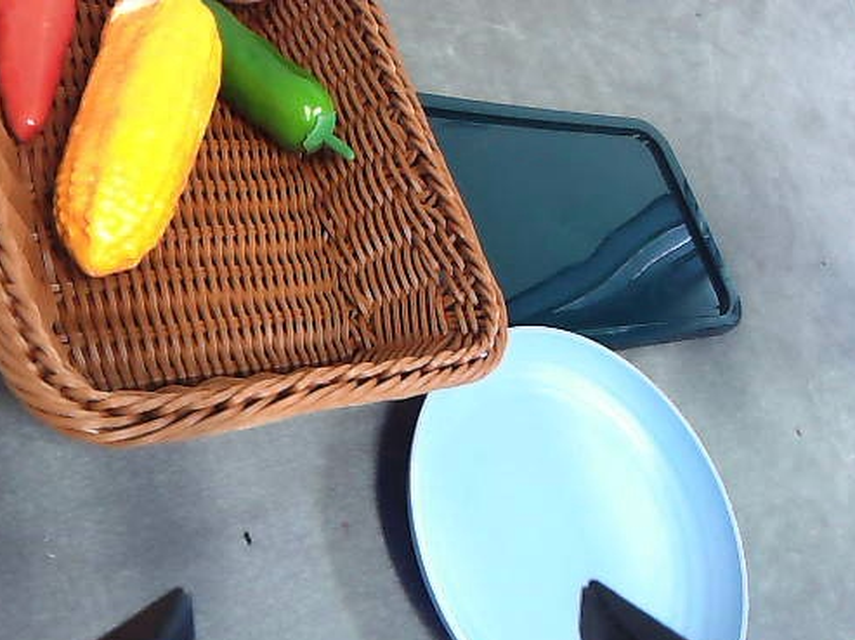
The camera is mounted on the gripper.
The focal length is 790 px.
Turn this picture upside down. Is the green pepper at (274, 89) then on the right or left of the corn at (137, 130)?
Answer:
left
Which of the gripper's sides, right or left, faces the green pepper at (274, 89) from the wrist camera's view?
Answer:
left
